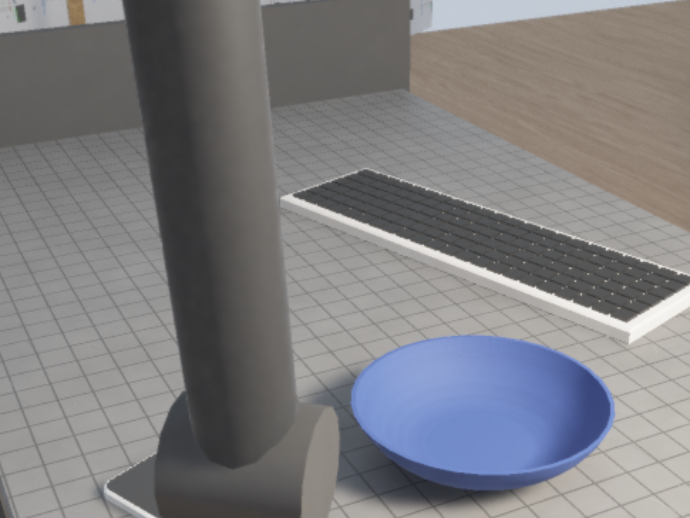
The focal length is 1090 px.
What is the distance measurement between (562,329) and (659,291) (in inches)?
3.83

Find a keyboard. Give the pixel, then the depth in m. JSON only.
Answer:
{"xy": [502, 254], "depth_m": 1.013}

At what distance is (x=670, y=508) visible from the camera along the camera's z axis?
27.18 inches

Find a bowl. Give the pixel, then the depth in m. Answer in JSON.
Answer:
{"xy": [483, 410], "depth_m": 0.791}

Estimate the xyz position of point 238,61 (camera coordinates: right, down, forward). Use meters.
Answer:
(-0.036, -0.066, 0.366)

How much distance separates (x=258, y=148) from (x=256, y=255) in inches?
1.64

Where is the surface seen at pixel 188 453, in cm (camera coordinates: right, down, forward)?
(-6.6, 8.2, 45.9)

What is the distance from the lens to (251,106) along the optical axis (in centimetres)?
37.8

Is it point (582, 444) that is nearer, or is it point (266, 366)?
point (266, 366)

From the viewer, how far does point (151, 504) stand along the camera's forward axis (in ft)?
2.267

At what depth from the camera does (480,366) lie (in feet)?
2.664

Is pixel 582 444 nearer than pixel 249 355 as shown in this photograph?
No

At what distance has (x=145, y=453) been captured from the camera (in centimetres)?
75.7

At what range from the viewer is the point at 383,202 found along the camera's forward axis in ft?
3.729

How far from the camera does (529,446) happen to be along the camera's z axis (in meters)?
0.750

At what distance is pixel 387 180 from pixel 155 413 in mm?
481

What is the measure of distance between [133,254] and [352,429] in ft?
1.248

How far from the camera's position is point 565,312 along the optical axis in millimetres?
923
